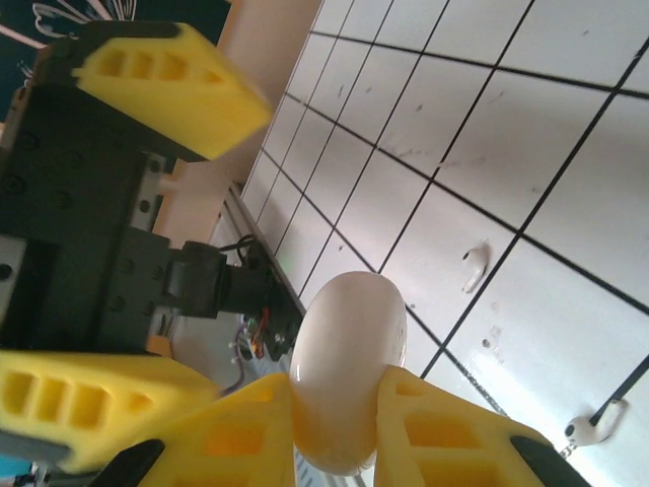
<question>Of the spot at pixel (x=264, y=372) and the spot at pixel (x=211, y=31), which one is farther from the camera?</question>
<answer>spot at pixel (x=211, y=31)</answer>
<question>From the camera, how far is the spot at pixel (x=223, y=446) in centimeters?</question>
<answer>7.2</answer>
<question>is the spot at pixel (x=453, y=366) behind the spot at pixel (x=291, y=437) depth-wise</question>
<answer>yes</answer>
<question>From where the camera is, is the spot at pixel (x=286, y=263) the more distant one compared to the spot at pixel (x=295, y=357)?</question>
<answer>yes</answer>
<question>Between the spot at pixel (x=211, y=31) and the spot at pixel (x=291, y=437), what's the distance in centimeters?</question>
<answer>71.6</answer>
